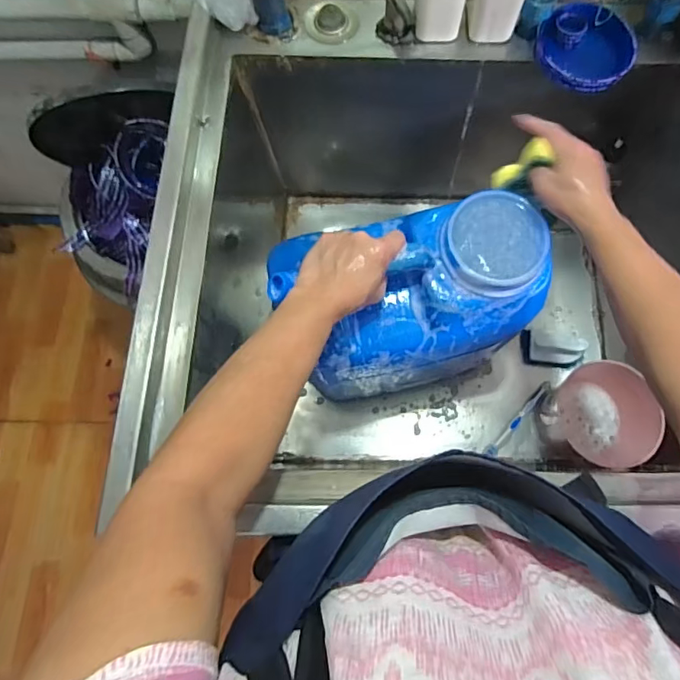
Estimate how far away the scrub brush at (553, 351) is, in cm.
87.9
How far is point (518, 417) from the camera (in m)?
0.862
